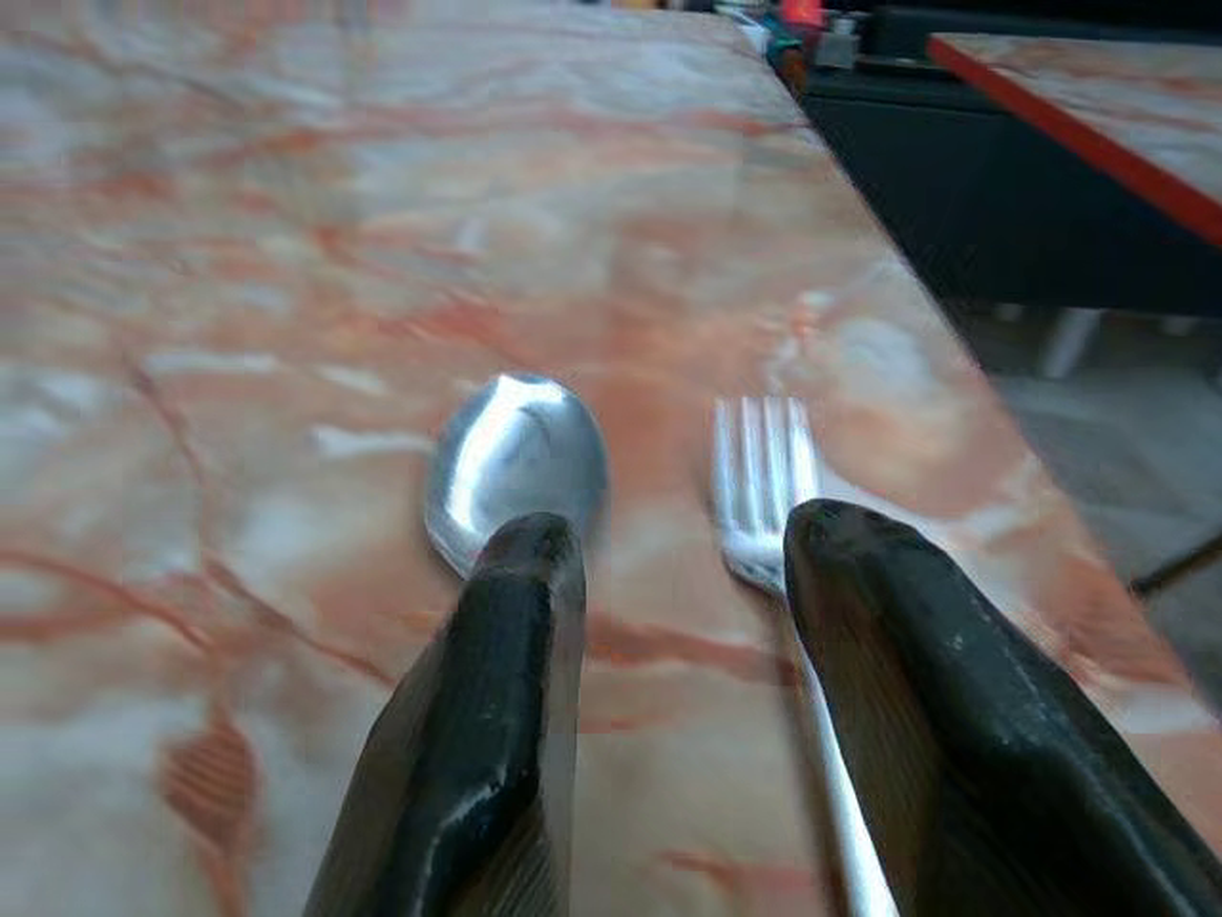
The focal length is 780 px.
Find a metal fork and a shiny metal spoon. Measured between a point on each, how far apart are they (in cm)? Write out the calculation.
Metal fork: pixel (764, 480), depth ≈ 19.1 cm
Shiny metal spoon: pixel (518, 469), depth ≈ 17.0 cm
Gap in the image plane ≈ 5.8 cm
Depth gap = 19.1 − 17.0 = 2.1 cm
Total distance = √(gap in the image plane² + depth gap²) = √(5.8² + 2.1²) = 6.2 cm
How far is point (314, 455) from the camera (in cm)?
19.3
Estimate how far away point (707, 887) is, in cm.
11.9
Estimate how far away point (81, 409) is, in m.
0.202
